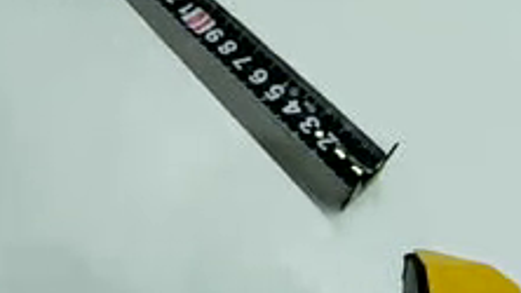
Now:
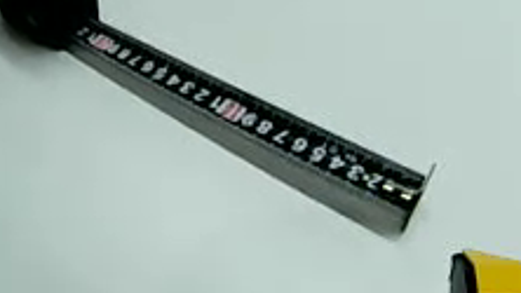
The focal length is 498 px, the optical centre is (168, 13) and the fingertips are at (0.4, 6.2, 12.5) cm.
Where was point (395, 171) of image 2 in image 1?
[354, 137]
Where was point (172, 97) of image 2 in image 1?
out of view
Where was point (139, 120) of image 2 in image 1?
[107, 12]
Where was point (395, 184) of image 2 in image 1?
[348, 152]
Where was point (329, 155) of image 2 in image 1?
[287, 97]
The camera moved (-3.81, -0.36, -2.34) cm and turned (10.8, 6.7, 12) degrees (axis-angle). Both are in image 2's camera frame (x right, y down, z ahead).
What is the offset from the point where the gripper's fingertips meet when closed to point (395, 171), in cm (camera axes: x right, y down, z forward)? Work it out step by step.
Same point in image 1: (354, 137)
Lens distortion: too large to triangulate
Depth ≈ 19.3 cm
Right of the camera ≈ 9.9 cm
Down from the camera ≈ 6.9 cm
Offset = (right, down, depth) - fingertips = (9.9, 6.9, 19.3) - (0.4, 6.2, 12.5) = (9.5, 0.7, 6.8) cm
Between the fingers? no
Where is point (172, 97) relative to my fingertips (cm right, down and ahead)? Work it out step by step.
Same point in image 1: out of view, so can't triangulate
Depth ≈ 25.8 cm
Right of the camera = (x - centre x) · depth / focal length = (172 - 168) · 25.8 / 498 = 0.2 cm
Down from the camera = (y - centre y) · depth / focal length = (97 - 13) · 25.8 / 498 = 4.4 cm
Offset = (right, down, depth) - fingertips = (0.2, 4.4, 25.8) - (0.4, 6.2, 12.5) = (-0.2, -1.8, 13.3) cm
Between the fingers? no
